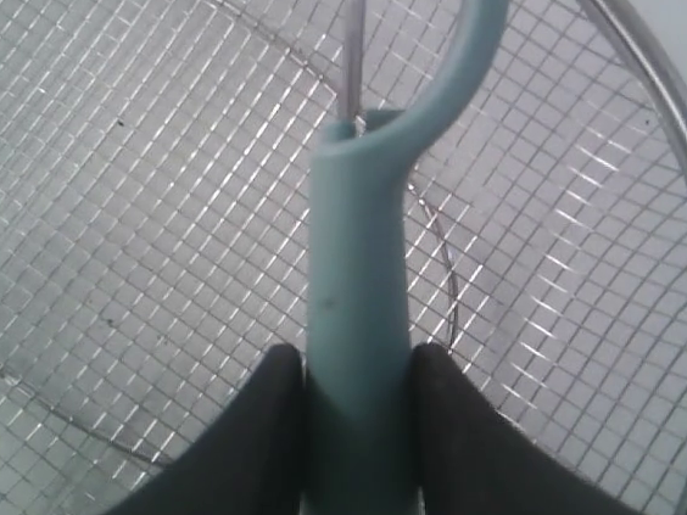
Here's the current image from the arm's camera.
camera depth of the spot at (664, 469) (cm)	17
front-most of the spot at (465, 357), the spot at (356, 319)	spot at (356, 319)
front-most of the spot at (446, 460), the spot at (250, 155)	spot at (446, 460)
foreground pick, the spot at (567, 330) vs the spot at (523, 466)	spot at (523, 466)
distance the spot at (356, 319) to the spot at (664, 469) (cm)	13
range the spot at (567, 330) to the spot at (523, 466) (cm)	11
